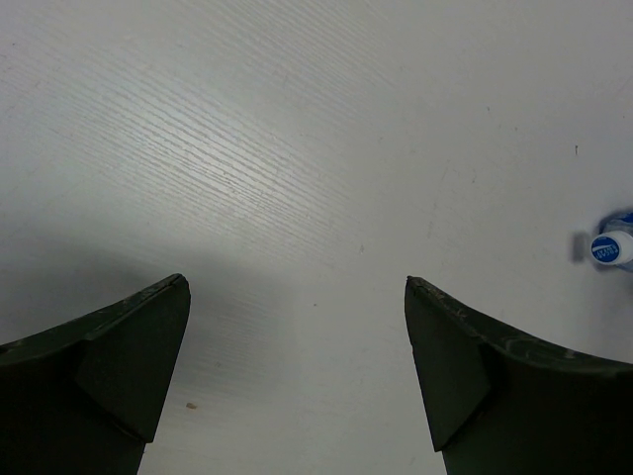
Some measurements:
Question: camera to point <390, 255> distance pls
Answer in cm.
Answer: 29.1 cm

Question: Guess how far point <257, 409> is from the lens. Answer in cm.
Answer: 25.7 cm

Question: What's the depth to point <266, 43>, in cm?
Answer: 23.4 cm

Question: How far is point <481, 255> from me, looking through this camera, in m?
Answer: 0.331 m

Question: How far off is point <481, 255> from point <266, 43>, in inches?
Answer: 9.4 in

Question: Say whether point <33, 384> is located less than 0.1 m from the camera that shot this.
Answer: yep

